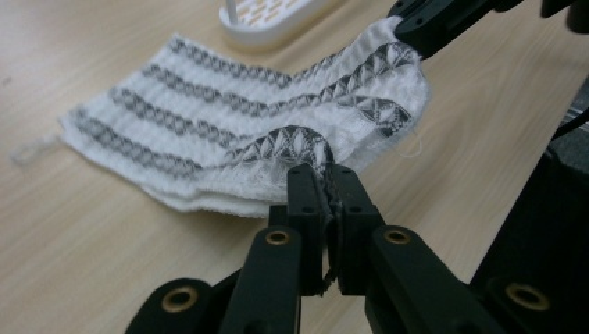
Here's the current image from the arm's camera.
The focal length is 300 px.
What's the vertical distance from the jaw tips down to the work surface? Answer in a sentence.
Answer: The tips are 8.5 centimeters up.
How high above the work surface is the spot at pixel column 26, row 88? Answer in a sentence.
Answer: Its height is 0.0 centimeters.
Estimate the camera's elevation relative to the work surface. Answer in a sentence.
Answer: The camera is at 18.5 centimeters.
